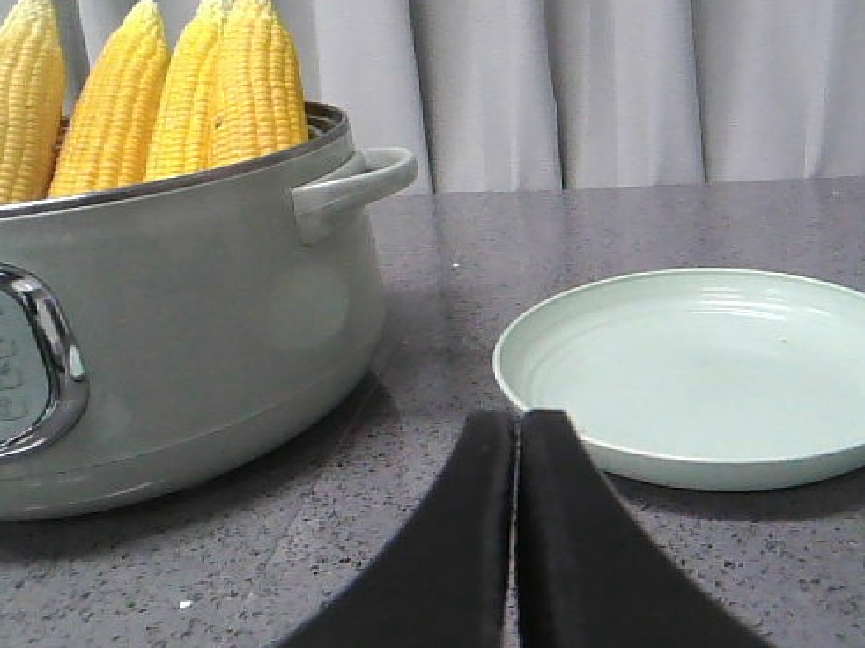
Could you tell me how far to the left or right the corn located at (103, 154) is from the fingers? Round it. 8 in to the left or so.
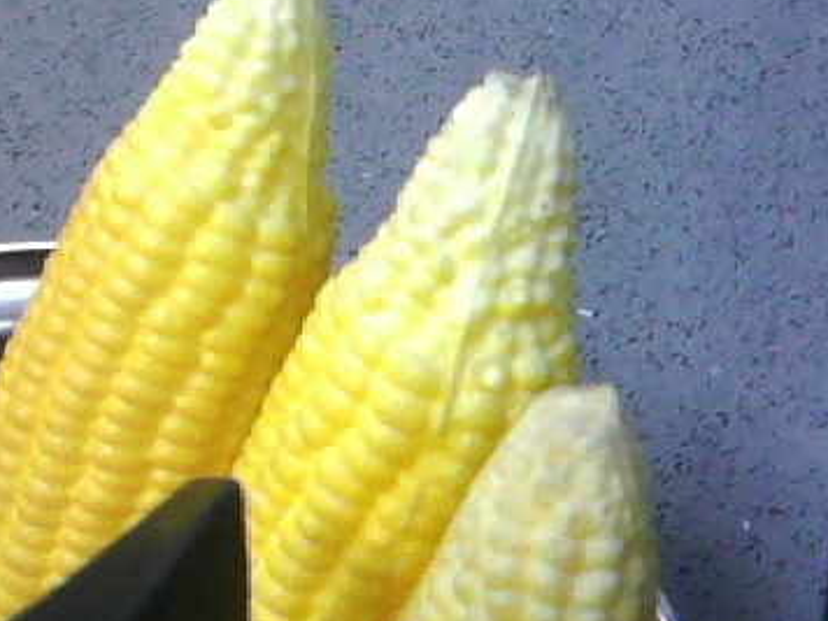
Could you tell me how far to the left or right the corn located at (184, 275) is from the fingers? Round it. 2 in to the left or so.
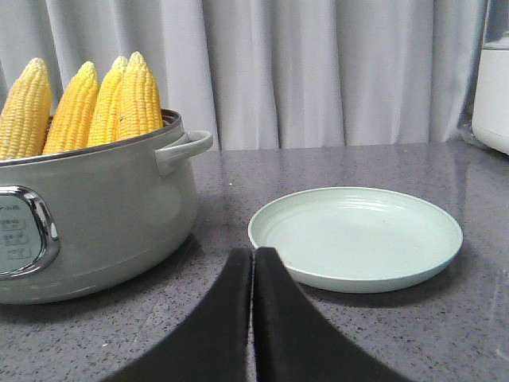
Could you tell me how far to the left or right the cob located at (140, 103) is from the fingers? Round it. 5 in to the left or so.
